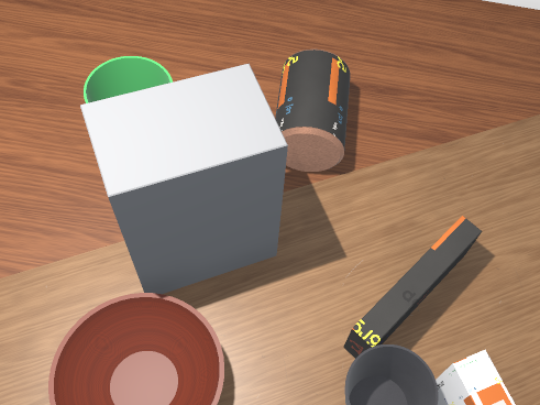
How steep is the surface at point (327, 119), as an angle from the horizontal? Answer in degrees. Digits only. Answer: 24
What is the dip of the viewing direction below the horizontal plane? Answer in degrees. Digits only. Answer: 60
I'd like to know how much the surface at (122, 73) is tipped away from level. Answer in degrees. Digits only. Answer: 90
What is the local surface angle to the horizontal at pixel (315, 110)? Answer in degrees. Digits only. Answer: 3
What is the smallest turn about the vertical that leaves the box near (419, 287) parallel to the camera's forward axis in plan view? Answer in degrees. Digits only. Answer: 42
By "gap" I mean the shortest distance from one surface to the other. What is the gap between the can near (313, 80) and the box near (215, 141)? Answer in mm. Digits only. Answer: 36
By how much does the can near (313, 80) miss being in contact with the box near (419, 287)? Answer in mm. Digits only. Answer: 129
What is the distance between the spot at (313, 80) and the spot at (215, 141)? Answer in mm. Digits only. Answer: 213
